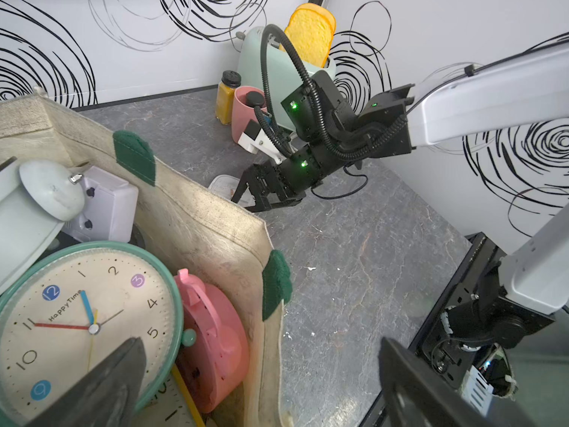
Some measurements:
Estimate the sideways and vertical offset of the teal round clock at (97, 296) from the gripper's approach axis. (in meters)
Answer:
0.128m left / 0.060m down
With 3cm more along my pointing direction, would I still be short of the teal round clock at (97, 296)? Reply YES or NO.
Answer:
YES
